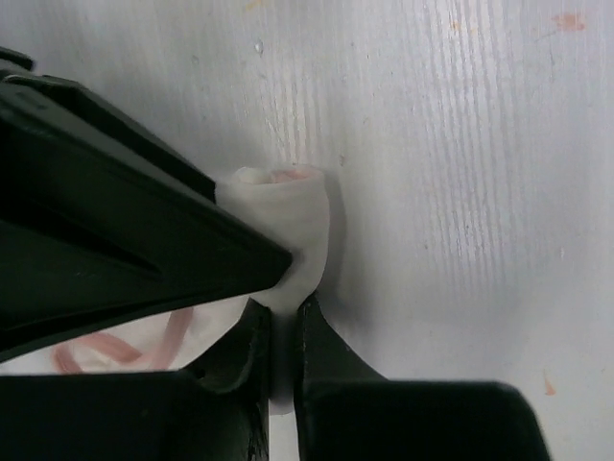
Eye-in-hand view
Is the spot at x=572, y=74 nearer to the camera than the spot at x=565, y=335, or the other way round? the spot at x=572, y=74
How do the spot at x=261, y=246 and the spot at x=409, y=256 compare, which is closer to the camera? the spot at x=261, y=246
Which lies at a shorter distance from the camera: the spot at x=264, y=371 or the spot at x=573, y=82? the spot at x=264, y=371
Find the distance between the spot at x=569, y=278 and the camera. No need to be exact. 0.13 m
